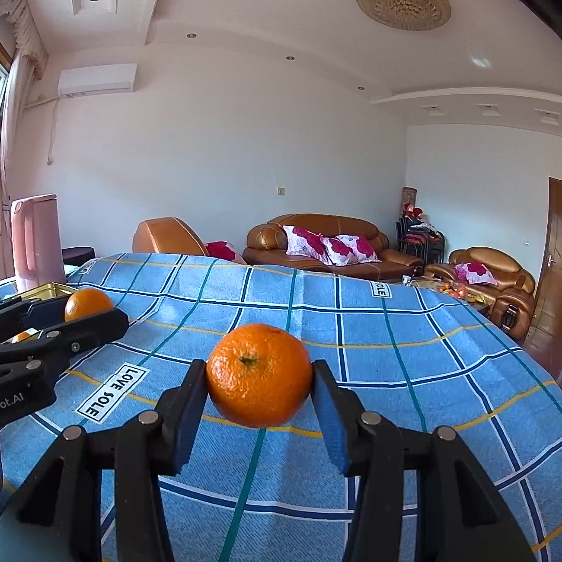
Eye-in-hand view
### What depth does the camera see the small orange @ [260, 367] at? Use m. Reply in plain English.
The small orange @ [260, 367] has a depth from the camera of 0.099 m.

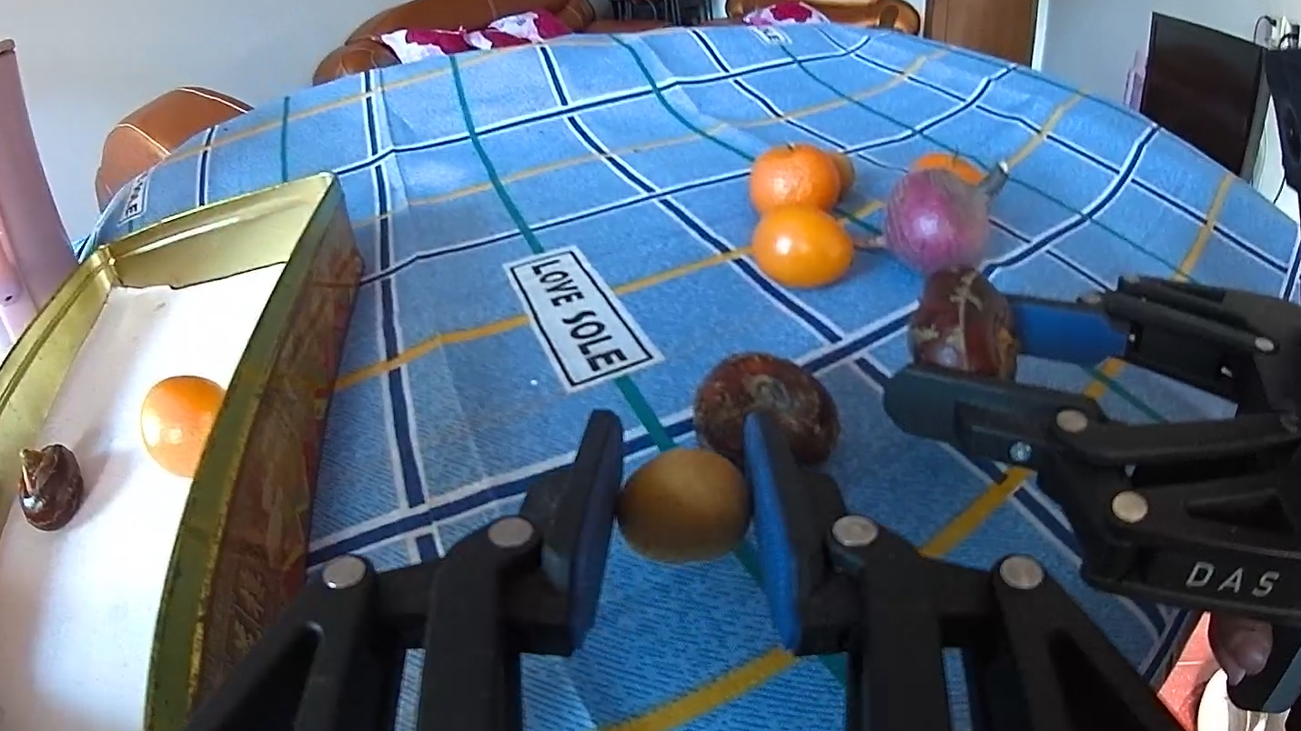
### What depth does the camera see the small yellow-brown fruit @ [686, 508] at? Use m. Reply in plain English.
The small yellow-brown fruit @ [686, 508] has a depth from the camera of 0.098 m.

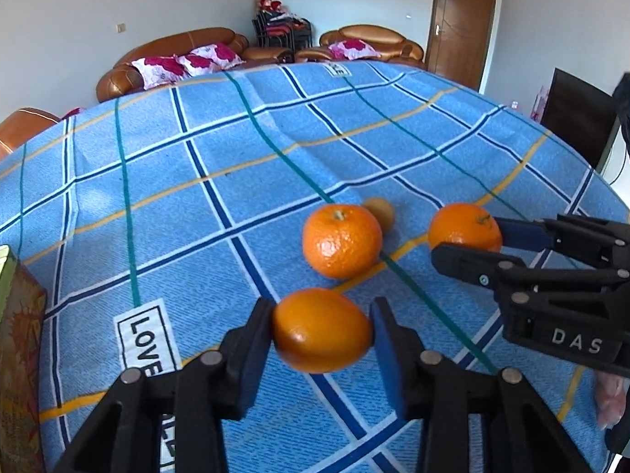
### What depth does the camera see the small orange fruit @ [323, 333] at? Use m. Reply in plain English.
The small orange fruit @ [323, 333] has a depth from the camera of 0.095 m.

